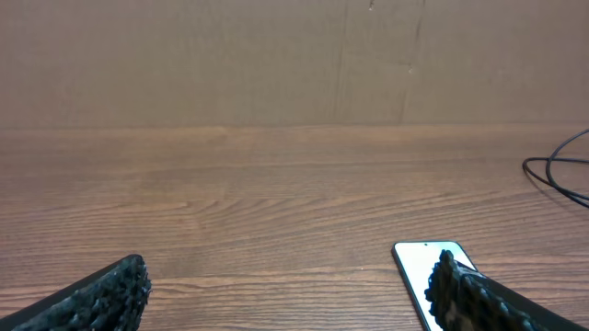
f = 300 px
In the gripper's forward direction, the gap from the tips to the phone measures 17.1 centimeters.
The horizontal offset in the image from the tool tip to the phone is 12.9 centimeters to the right.
